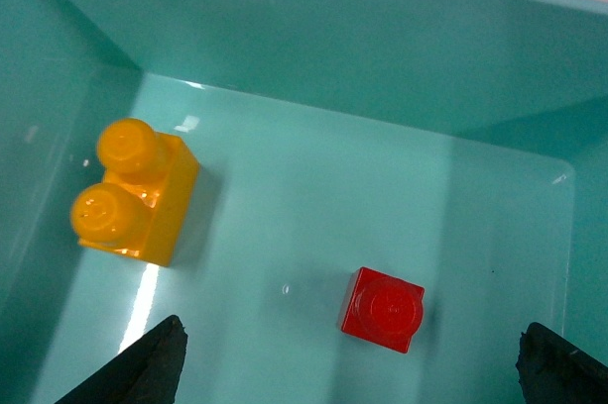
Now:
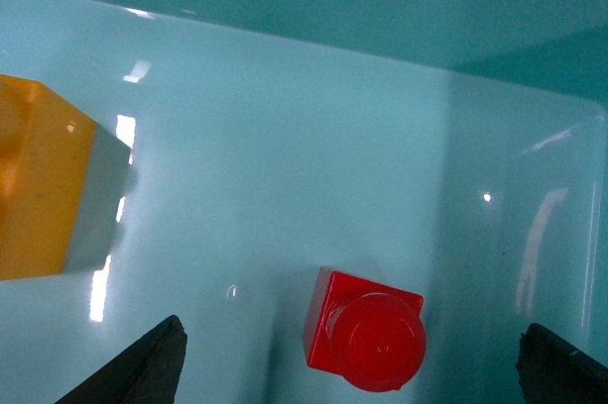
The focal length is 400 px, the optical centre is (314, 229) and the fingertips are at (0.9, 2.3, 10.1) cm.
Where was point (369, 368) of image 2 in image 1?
[383, 322]
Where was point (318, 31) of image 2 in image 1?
[354, 106]
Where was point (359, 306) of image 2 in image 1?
[378, 283]
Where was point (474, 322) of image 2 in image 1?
[470, 322]
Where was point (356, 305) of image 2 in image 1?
[376, 283]
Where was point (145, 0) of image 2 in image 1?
[237, 84]
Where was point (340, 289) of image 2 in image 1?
[365, 278]
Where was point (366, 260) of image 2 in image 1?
[385, 267]
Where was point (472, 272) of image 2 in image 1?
[468, 284]
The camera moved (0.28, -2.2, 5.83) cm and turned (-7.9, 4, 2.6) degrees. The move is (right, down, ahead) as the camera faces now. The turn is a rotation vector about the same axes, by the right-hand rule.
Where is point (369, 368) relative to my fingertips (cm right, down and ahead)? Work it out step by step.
In image 1: (383, 322)
Lens distortion: small
Corrected for the turn = (383, 322) rotated by (7.9, -4, -2.6) degrees = (356, 262)
Disparity in y = 262 − 368 = -106 px
Pixels from centre = 262 − 229 = 33 px
Depth = (focal length × move down − pixels from centre × move ahead) ÷ disparity = (400 × (-2.2) − 33 × 5.83) ÷ (-106) = (-880 − 192.39) ÷ (-106) = -1072.39 ÷ (-106) = 10.1 cm
Right of the camera = (x − centre x) × depth ÷ focal length = (369 − 314) × 10.1 ÷ 400 = 1.4 cm
Down from the camera = (y − centre y) × depth ÷ focal length = (368 − 229) × 10.1 ÷ 400 = 3.5 cm
Offset = (right, down, depth) − fingertips = (1.4, 3.5, 10.1) − (0.9, 2.3, 10.1) = (0.5, 1.2, 0.0) cm
Between the fingers? maybe
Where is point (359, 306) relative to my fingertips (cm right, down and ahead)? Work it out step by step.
In image 1: (378, 283)
Lens distortion: small
Corrected for the turn = (378, 283) rotated by (7.9, -4, -2.6) degrees = (350, 225)
Disparity in y = 225 − 306 = -81 px
Pixels from centre = 225 − 229 = -4 px
Depth = (focal length × move down − pixels from centre × move ahead) ÷ disparity = (400 × (-2.2) − (-4) × 5.83) ÷ (-81) = (-880 − (-23.32)) ÷ (-81) = -856.68 ÷ (-81) = 10.6 cm
Right of the camera = (x − centre x) × depth ÷ focal length = (359 − 314) × 10.6 ÷ 400 = 1.2 cm
Down from the camera = (y − centre y) × depth ÷ focal length = (306 − 229) × 10.6 ÷ 400 = 2.0 cm
Offset = (right, down, depth) − fingertips = (1.2, 2.0, 10.6) − (0.9, 2.3, 10.1) = (0.3, -0.3, 0.5) cm
Between the fingers? maybe
